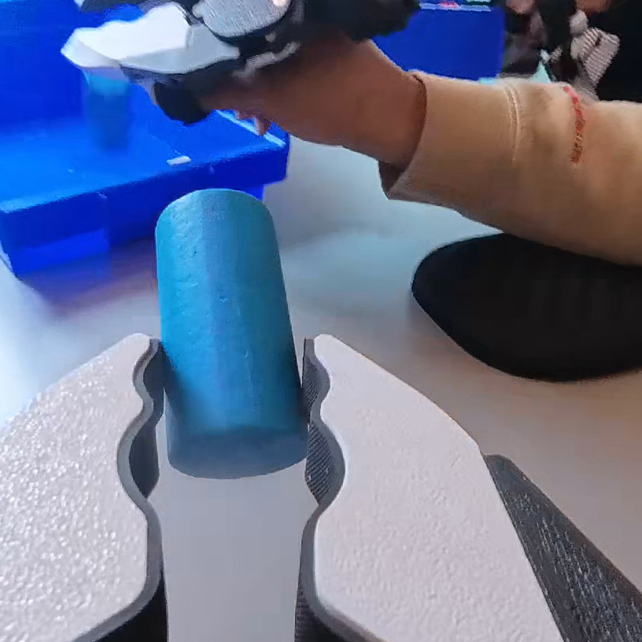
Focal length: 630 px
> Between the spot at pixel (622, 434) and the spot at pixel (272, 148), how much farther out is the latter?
12.1 cm
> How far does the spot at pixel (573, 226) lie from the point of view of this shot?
39.5 cm
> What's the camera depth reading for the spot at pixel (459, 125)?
37.3 cm
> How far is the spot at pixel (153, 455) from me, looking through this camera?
10.2 cm
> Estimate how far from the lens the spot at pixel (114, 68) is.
34.1 cm
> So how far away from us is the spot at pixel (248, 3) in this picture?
31.5 cm
